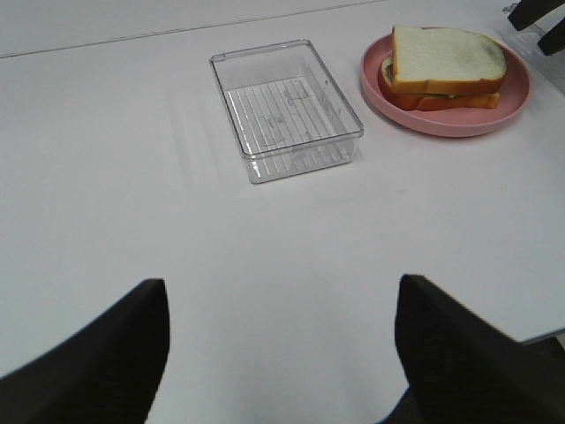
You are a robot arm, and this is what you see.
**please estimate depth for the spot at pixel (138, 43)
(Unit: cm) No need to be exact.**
65cm.

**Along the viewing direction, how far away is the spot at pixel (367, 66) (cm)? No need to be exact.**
59cm.

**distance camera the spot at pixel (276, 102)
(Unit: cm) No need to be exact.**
56cm.

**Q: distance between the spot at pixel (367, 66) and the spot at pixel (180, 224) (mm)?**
331mm.

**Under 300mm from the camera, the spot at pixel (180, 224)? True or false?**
False.

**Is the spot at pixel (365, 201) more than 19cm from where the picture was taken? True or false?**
True.

